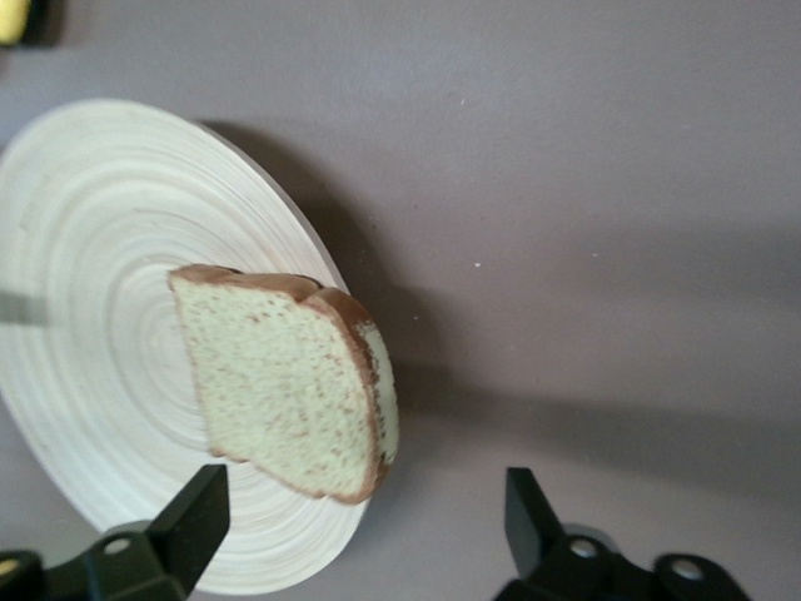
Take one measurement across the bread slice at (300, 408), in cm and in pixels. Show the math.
True size ≈ 10.5 cm
Opposite edges: (267, 274), (322, 496)
Apparent size = √((322 - 267)² + (496 - 274)²) = 229 px
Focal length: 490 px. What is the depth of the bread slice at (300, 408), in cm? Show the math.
Depth = focal length · true size / apparent size = 490 · 10.5 / 229 = 22.5 cm
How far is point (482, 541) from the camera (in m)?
0.26
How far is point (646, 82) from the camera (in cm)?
18.1
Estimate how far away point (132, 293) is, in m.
0.29
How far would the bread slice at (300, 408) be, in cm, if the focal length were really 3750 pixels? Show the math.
Depth = focal length · true size / apparent size = 3750 · 10.5 / 229 = 171.9 cm
